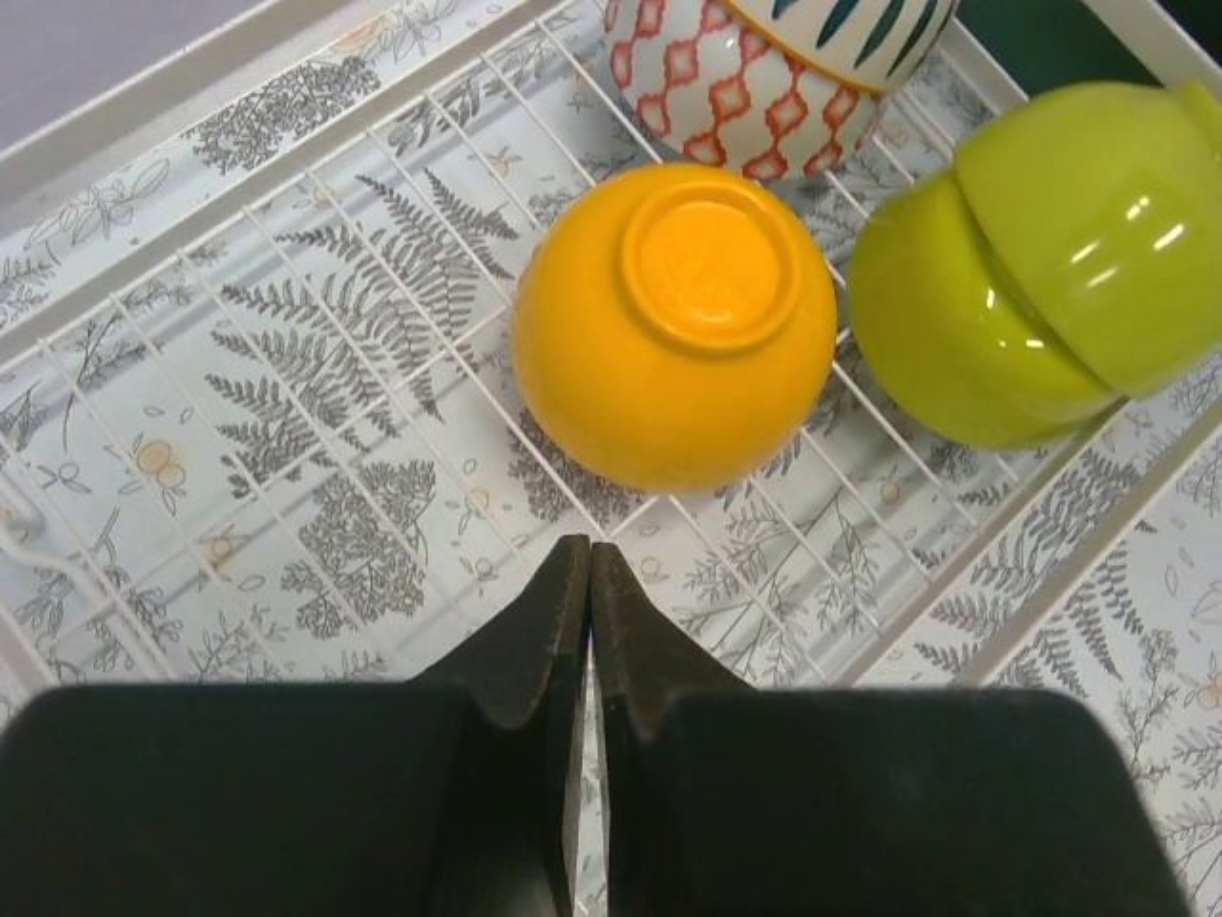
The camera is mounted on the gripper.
Input: The lime-green bowl at 951,339, length end to end? Use cm. Format: JSON
Output: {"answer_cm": 9.7}
Input: Not the length, the width: how wide is the lime-green bowl at 951,339? Use cm. Format: JSON
Output: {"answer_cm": 5.4}
Input: How wide is the orange-yellow bowl at 676,304, for grasping purposes? Use cm. Format: JSON
Output: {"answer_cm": 9.6}
Input: Looking at this photo, what's the depth of the lime-green bowl at 951,339? Use cm. Format: JSON
Output: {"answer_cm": 24.1}
